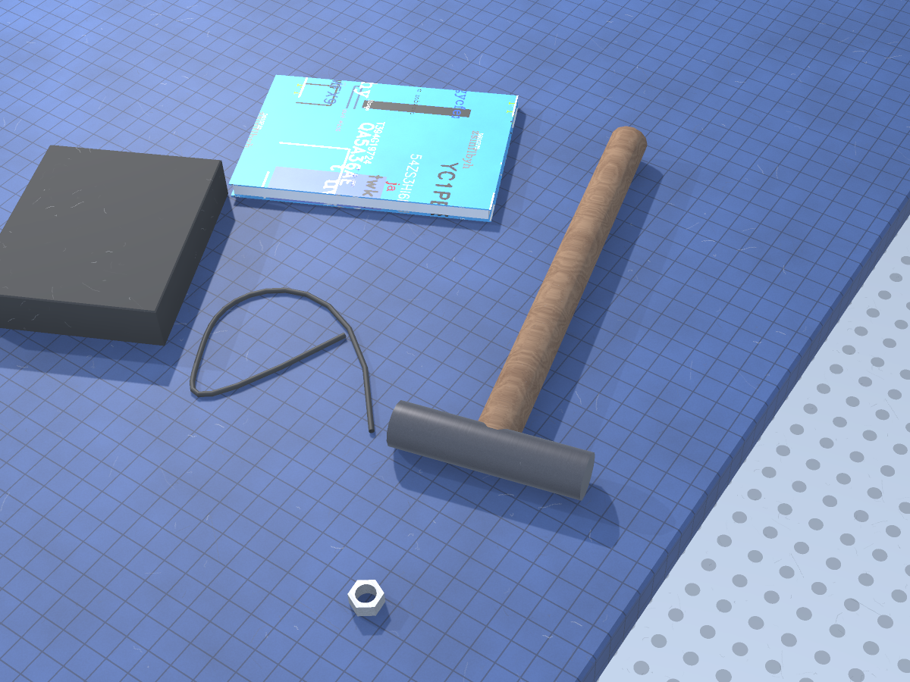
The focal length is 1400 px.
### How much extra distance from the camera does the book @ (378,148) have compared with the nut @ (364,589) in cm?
22.4cm.

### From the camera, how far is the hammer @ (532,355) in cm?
78.5cm.

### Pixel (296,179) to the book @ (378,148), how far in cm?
6.1cm.

